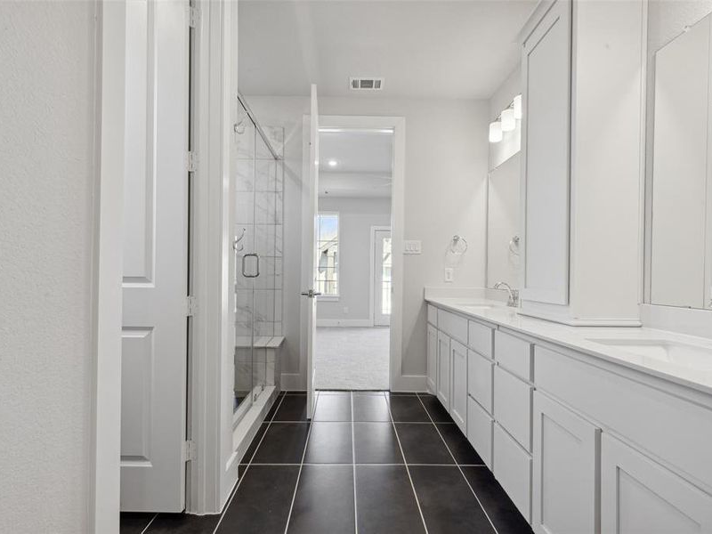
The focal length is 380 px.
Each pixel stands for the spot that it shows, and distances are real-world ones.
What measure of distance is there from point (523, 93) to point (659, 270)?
1180mm

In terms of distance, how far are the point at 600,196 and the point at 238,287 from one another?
203cm

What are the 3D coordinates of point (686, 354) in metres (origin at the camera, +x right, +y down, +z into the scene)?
(1.08, 0.28, 1.25)

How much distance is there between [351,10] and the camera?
2.28 meters

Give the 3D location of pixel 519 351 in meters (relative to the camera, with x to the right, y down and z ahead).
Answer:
(0.67, 0.35, 1.58)

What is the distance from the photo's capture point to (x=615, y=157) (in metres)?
1.61

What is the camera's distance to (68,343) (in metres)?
0.66

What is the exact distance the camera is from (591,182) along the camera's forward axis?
1603mm

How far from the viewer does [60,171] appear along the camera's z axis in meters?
0.64

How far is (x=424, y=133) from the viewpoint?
3.38m

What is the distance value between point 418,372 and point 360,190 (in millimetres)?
4440

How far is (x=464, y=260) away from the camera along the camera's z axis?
3384mm

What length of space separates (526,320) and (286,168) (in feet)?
7.79

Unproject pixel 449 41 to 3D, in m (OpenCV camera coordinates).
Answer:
(0.62, -1.50, 2.56)

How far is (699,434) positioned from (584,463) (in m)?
0.44

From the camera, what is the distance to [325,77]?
305cm

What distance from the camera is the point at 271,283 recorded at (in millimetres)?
3249

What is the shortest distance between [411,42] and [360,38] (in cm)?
34

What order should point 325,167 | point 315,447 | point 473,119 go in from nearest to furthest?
point 315,447 → point 473,119 → point 325,167

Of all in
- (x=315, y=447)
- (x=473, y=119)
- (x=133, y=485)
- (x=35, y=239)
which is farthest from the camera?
(x=473, y=119)

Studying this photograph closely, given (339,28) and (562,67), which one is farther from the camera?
(339,28)

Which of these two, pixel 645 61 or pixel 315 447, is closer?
pixel 645 61

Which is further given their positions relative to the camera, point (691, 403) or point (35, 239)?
point (691, 403)
